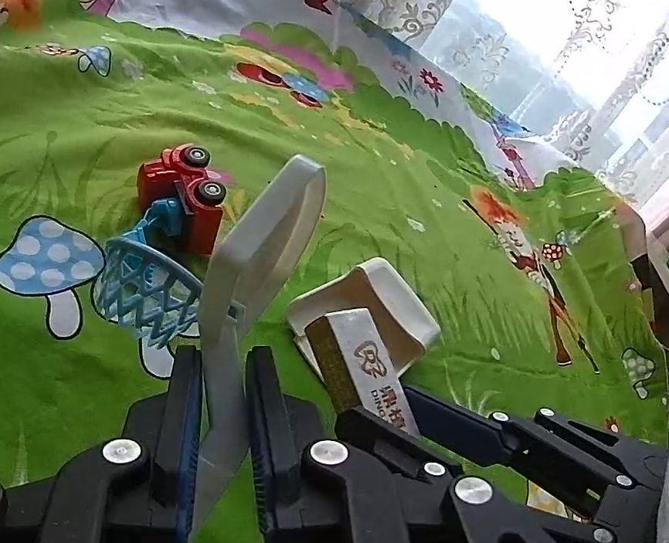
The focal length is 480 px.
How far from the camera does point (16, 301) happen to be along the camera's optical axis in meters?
0.15

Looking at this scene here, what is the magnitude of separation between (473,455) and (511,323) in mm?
236

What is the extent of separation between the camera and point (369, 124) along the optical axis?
0.49 m

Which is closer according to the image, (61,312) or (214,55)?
(61,312)

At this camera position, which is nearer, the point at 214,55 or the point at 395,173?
the point at 214,55

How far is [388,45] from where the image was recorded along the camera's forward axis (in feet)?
1.98

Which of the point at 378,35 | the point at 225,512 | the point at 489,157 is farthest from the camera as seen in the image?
the point at 489,157

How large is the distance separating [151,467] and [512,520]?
0.207 feet

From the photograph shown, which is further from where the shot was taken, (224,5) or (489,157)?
(489,157)

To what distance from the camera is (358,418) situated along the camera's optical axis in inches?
6.64

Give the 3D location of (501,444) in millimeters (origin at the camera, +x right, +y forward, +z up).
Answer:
(69, 172, -67)

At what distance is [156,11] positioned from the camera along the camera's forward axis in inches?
15.23

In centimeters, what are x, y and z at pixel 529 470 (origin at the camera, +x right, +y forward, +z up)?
(8.3, 17.1, -7.9)

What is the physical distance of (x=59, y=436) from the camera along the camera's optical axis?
13.6 cm

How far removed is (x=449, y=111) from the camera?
639 mm

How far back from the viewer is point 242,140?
31.9 cm

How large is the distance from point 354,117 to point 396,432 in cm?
38.4

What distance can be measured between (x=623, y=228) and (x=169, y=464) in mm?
667

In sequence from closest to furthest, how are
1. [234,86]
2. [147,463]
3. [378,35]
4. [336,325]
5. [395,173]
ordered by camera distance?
[147,463] → [336,325] → [234,86] → [395,173] → [378,35]

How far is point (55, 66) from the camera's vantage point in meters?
0.23

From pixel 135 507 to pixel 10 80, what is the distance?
251 mm

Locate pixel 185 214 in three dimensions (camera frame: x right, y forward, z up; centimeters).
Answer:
(-6.7, 20.7, 2.6)

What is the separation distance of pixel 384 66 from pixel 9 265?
542mm
